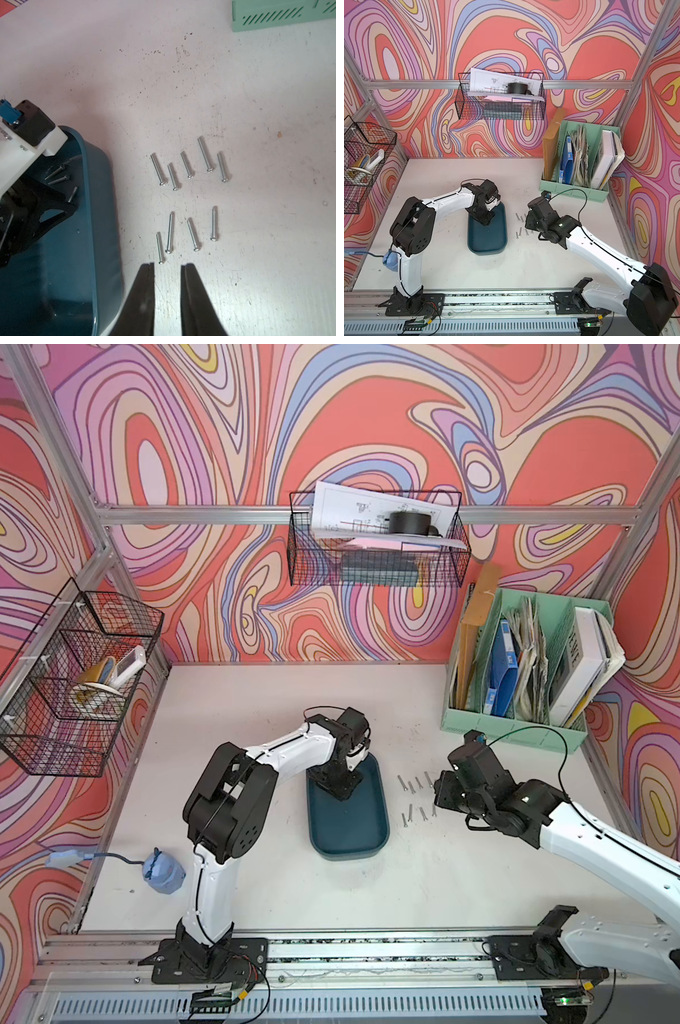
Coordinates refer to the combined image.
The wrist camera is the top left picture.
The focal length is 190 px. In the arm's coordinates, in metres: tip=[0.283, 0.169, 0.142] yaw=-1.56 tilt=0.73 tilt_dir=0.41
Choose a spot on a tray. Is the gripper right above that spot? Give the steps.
Tray: pixel (50, 291)
Going straight down, the gripper lands at: (211, 238)
Error right in the picture: about -0.237 m
Error up in the picture: about -0.082 m
Picture right, in the arm's axes = (cos(yaw), sin(yaw)) = (cos(-1.56), sin(-1.56)) = (0.011, -1.000)
Picture up, in the arm's axes = (-sin(yaw), cos(yaw)) = (1.000, 0.011)
Move = error right * picture right + error up * picture up = -0.237 * (0.011, -1.000) + (-0.082) * (1.000, 0.011) = (-0.085, 0.236) m
Target = tip + move = (0.283, 0.169) + (-0.085, 0.236) = (0.198, 0.405) m
Length of the move = sqrt((-0.085)^2 + 0.236^2) = 0.251 m
Lined up (within 0.02 m)? 0.251 >= 0.02, so no
